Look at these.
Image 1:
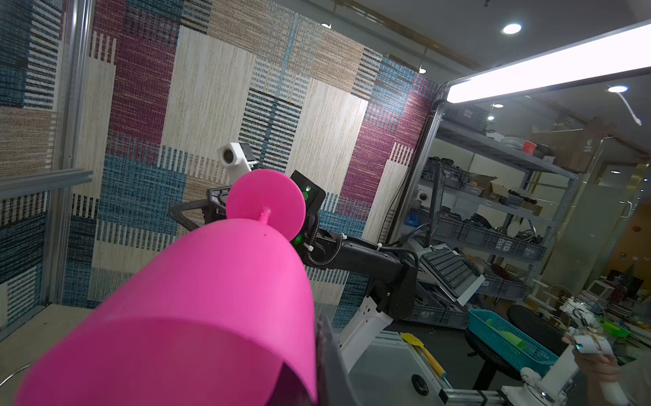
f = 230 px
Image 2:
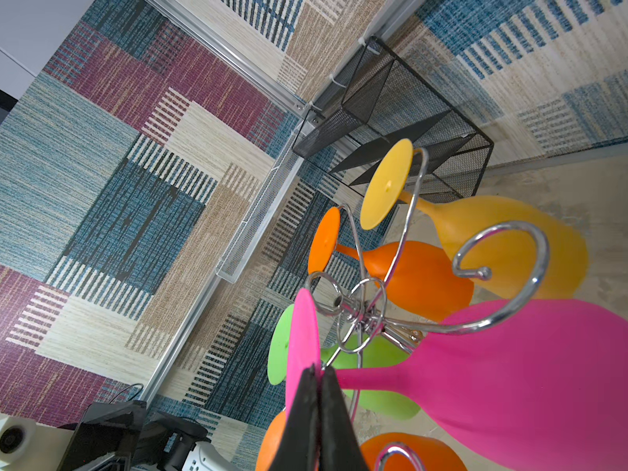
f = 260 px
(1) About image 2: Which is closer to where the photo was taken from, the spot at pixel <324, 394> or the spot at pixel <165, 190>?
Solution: The spot at pixel <324, 394>.
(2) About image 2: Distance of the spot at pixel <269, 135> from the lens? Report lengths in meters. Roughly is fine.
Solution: 0.78 m.
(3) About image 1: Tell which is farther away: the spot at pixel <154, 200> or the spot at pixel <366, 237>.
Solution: The spot at pixel <366, 237>.
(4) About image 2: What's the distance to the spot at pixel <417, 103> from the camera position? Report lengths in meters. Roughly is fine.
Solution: 0.56 m.
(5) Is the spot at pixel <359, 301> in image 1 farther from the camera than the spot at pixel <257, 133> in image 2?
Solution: Yes.
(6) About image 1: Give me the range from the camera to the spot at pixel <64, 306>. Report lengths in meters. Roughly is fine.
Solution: 0.65 m.
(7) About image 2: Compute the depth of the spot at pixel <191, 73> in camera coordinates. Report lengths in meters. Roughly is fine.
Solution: 0.70 m.
